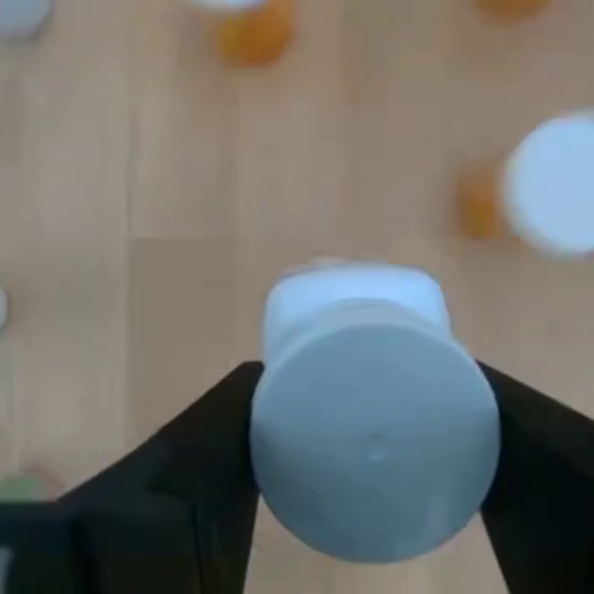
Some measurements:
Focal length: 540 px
Question: To keep the round cap at [276, 438] from colliding with the white medicine bottle at [375, 438], which sideways direction in the image should it not be moved, left or right?
1. left
2. right
Answer: 2

Question: Which way, right or left, would the white medicine bottle at [375, 438] travel in the picture if someone kicked it straight at the round cap at [276, 438]?
1. left
2. right
Answer: 1

